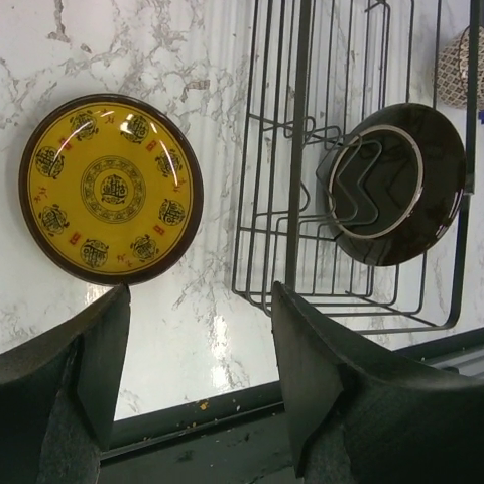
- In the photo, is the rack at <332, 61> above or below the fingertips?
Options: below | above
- above
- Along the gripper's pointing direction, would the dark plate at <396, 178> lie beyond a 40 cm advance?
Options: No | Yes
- No
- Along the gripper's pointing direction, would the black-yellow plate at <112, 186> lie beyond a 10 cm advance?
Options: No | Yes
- Yes
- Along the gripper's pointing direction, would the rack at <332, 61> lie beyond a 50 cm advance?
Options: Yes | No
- No
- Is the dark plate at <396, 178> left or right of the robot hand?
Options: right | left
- right
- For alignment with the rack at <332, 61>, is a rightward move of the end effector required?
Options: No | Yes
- Yes
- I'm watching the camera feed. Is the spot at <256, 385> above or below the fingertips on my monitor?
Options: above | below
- below
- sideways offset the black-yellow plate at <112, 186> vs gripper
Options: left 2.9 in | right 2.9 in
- left 2.9 in
